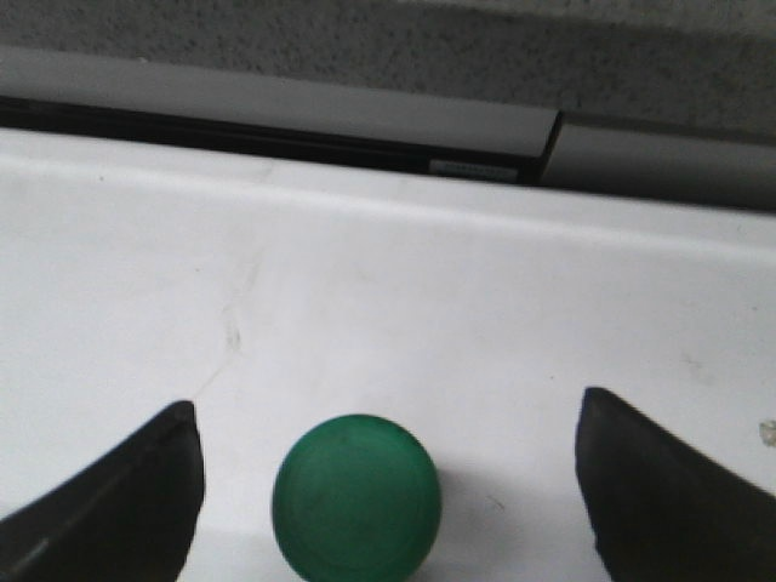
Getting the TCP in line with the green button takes 0.8 centimeters left and 1.6 centimeters down.
